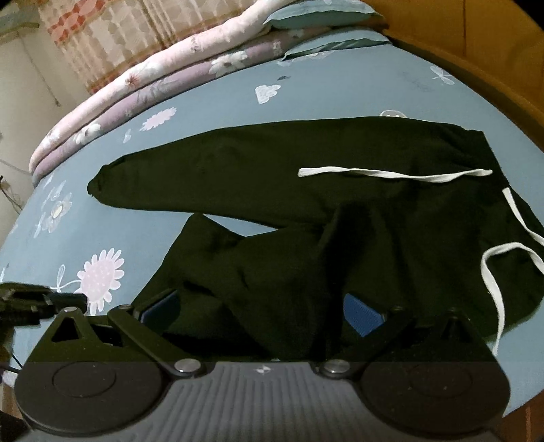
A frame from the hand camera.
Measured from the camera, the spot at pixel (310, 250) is 257 mm away.
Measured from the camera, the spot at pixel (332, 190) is 307 mm away.
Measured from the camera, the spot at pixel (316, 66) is 638 mm away.
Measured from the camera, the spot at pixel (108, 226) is 446 mm away.
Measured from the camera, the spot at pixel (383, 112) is 402 mm away.
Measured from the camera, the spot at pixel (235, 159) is 425 mm away.
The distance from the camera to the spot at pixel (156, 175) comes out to 485 mm.
